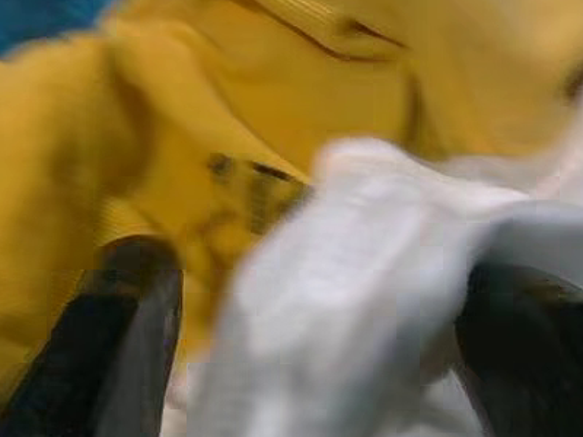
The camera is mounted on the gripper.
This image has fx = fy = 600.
What is the distance between the camera and the point at (x=22, y=178), in cm? -> The point at (x=22, y=178) has a depth from the camera of 12.6 centimetres.
What's the distance from my viewpoint to the point at (x=545, y=99), in cm? -> In this image, the depth of the point at (x=545, y=99) is roughly 14.0 centimetres.
what is distance of the point at (x=28, y=408) to the camera
I need it in cm. -> The point at (x=28, y=408) sits 5.9 centimetres from the camera.
How far is the point at (x=340, y=182) from me, looking through this camera, in cm? -> From the lens, the point at (x=340, y=182) is about 10.7 centimetres away.
Which one is farther, camera-wise: the point at (x=308, y=287) or the point at (x=295, y=8)? -> Between the point at (x=308, y=287) and the point at (x=295, y=8), the one lying at greater depth is the point at (x=295, y=8).
From where this photo was taken, how far away is the point at (x=197, y=209), in cm? -> Looking through the camera, the point at (x=197, y=209) is about 14.4 centimetres away.
In the actual world, the point at (x=545, y=99) is how far from the point at (x=308, y=287), in cm? -> Going straight from the point at (x=545, y=99) to the point at (x=308, y=287) covers 8.3 centimetres.
